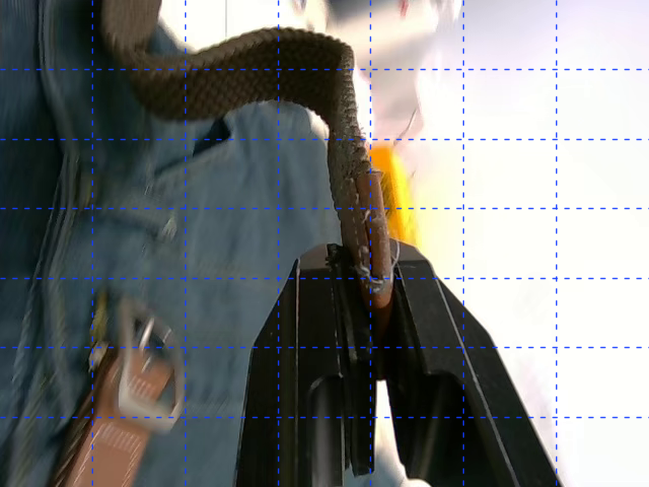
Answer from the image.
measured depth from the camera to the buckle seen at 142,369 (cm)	15.8
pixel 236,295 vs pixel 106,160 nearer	pixel 106,160
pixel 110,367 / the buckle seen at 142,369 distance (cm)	1.3
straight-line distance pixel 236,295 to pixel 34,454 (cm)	13.3
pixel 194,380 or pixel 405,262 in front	pixel 405,262
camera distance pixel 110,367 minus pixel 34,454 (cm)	2.3
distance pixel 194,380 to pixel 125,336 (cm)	5.2
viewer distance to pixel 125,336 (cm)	15.8
